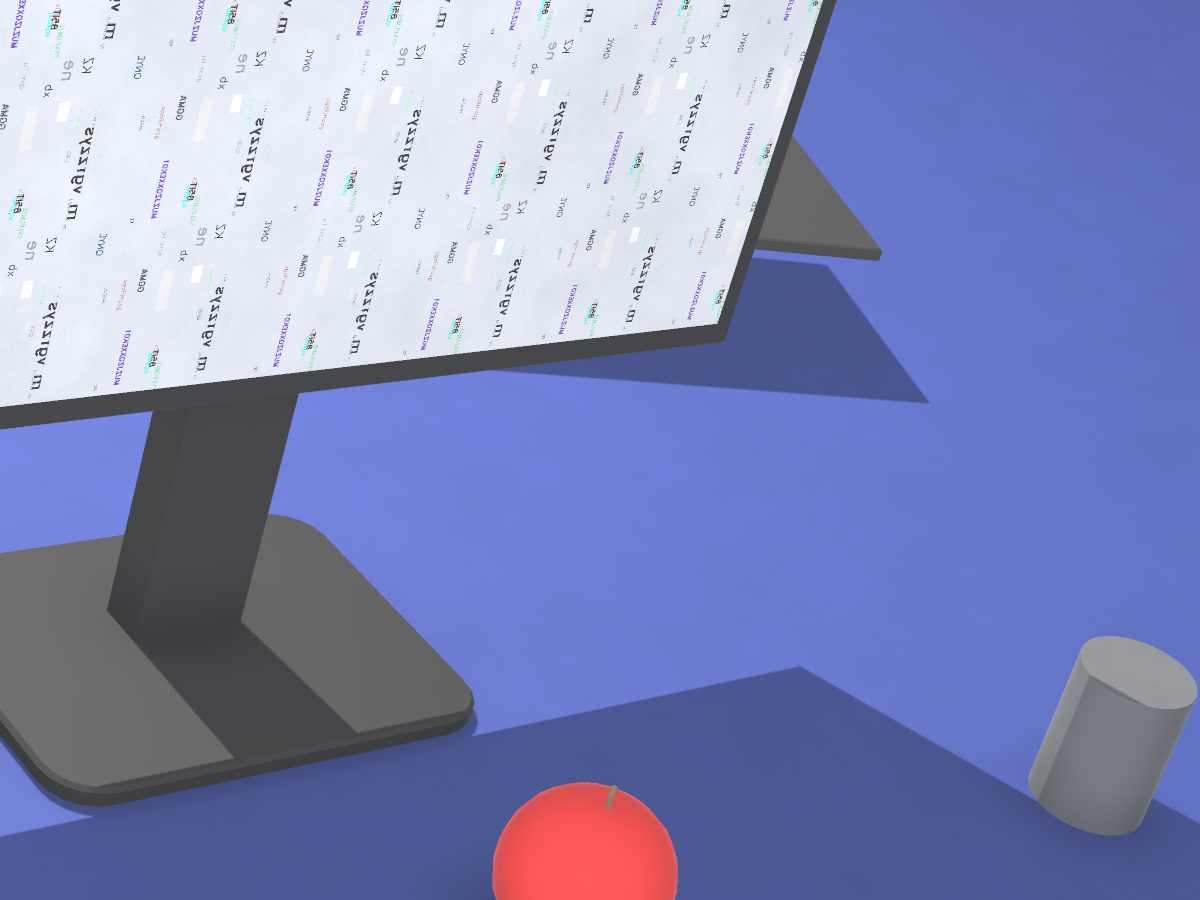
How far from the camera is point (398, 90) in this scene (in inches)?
50.13

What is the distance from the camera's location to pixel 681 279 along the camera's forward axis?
4.737 feet

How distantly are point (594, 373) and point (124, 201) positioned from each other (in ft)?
1.793

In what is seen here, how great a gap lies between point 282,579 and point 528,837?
0.250 m

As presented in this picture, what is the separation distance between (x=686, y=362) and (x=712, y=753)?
0.385 m

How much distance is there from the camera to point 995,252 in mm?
2028

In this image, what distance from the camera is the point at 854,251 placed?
176.9 centimetres

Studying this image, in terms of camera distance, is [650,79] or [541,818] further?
[650,79]

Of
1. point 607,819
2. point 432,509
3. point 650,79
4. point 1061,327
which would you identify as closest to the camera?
point 607,819

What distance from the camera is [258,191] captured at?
1258mm

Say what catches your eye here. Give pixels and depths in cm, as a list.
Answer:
- cylinder (1112, 735): 144.2 cm

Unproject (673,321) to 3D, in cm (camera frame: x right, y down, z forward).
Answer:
(3.4, -6.0, 145.7)

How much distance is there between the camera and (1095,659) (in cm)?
145.6

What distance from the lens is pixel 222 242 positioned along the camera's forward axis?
1.261 meters

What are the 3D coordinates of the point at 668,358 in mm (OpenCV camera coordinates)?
(39, -52, 1771)

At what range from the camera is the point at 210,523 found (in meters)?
1.360

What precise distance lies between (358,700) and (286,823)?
9.0 centimetres
